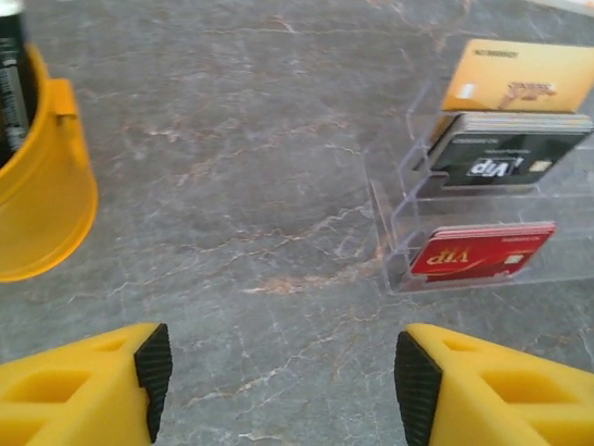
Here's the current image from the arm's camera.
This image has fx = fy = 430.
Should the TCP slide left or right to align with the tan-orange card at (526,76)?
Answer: right
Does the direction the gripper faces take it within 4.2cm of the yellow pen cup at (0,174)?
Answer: no
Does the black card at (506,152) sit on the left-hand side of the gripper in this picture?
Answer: no
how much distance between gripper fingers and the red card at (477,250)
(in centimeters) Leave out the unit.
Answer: 20.8
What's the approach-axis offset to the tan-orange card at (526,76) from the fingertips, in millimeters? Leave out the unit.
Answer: 160
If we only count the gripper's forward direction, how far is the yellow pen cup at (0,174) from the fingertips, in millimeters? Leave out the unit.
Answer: 63
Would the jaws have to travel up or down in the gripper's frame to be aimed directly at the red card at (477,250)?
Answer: down
